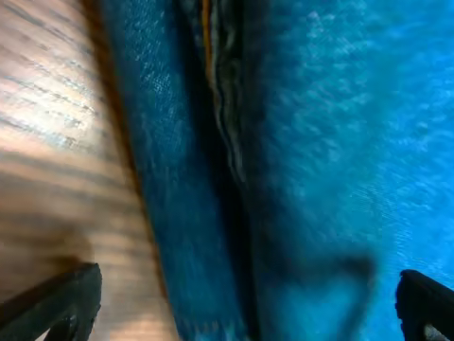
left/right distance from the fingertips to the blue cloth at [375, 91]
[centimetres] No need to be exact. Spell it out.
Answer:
Right: three centimetres.
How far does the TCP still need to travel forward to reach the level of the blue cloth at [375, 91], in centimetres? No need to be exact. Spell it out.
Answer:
One centimetre.
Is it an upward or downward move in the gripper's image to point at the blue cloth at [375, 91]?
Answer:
Up.
